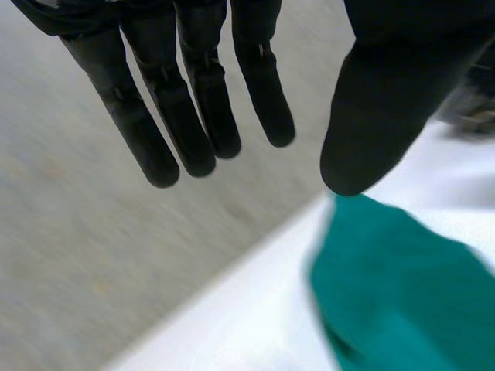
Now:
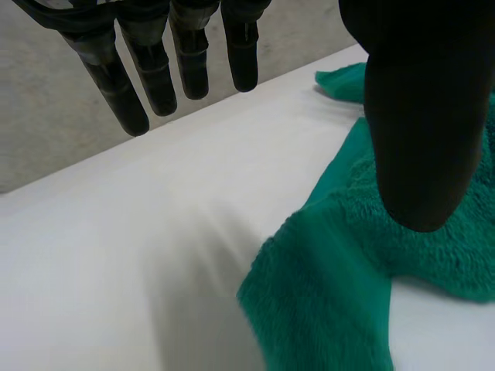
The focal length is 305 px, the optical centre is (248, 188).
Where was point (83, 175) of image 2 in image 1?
[140, 345]
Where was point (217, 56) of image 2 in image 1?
[242, 195]
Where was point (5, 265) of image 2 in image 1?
out of view
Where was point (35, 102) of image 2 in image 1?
[89, 280]
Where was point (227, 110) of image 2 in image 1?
[263, 243]
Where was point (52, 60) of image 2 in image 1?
[102, 239]
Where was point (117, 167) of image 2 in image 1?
[173, 329]
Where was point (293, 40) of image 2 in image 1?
[304, 162]
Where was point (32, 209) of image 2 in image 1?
out of view
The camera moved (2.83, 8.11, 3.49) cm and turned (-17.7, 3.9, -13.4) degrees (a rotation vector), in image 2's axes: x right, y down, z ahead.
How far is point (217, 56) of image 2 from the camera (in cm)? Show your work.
Same point in image 1: (242, 195)
Lens distortion: small
Corrected for the turn = (242, 195) rotated by (17.7, -3.9, 13.4) degrees = (230, 95)
Disparity in y = 95 - 56 = 39 px
Pixels from centre = 95 - 188 = -93 px
Depth = (focal length * move down - pixels from centre * move ahead) / disparity = (305 * 8.11 - (-93) * 3.49) / 39 = (2473.55 - (-324.57)) / 39 = 2798.12 / 39 = 71.7 cm
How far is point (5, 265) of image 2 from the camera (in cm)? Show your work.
Same point in image 1: out of view, so can't triangulate
Estimated depth ~ 39.5 cm
